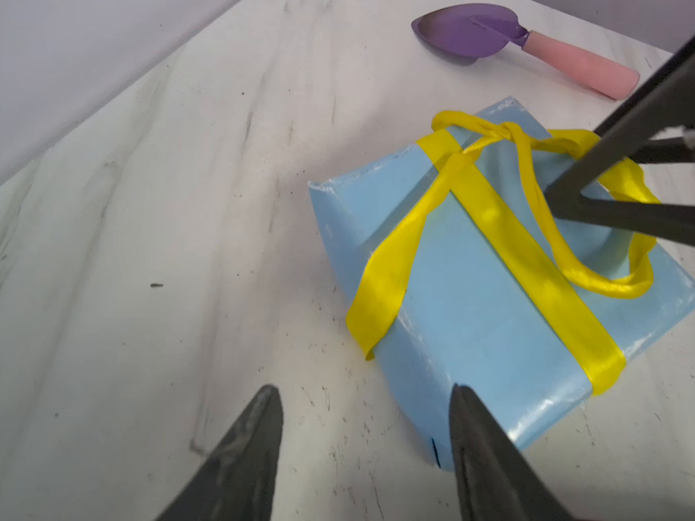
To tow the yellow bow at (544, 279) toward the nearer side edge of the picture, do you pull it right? yes
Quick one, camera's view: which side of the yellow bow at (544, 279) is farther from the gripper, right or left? right
